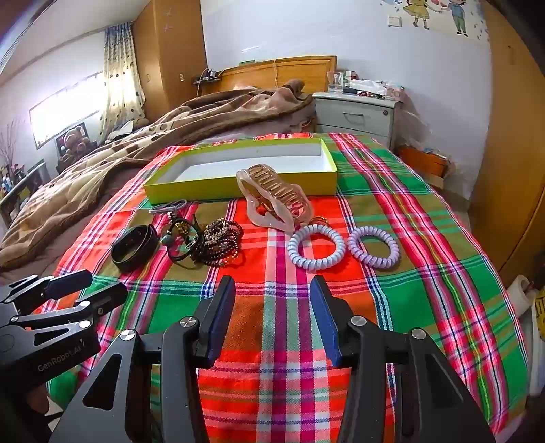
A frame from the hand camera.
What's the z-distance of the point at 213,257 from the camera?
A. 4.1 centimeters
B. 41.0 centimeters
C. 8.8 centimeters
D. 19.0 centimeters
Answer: D
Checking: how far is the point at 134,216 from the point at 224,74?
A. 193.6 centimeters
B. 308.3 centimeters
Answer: A
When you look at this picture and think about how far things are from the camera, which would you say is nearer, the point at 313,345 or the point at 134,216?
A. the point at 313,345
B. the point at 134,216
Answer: A
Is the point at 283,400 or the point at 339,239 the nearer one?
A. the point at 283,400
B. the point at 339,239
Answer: A
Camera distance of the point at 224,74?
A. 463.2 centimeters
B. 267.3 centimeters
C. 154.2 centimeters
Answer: C
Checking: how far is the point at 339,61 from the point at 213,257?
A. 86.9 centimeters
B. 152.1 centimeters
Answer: B
